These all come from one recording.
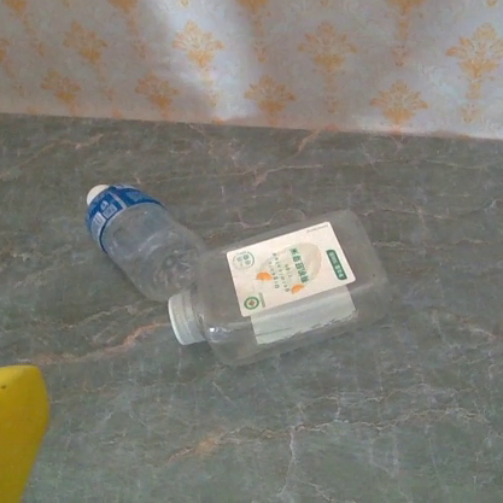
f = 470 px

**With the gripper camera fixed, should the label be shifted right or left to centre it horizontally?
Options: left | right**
right

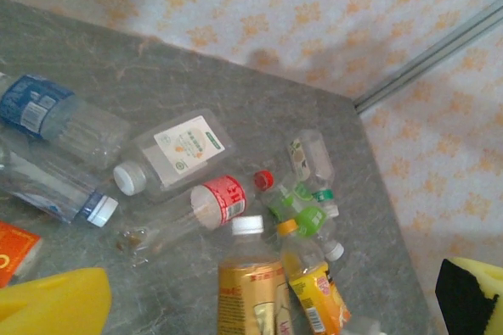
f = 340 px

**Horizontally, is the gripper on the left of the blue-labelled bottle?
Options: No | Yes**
No

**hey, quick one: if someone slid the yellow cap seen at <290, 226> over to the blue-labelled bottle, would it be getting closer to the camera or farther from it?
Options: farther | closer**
closer

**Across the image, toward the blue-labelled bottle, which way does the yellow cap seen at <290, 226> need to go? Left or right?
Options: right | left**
left

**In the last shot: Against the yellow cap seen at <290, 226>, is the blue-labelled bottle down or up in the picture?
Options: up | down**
up

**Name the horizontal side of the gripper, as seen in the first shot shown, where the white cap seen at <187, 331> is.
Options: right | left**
left

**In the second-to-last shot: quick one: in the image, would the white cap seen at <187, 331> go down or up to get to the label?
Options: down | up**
up

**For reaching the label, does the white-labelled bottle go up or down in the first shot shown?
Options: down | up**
up

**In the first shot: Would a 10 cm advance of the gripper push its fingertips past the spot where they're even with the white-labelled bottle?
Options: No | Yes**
No

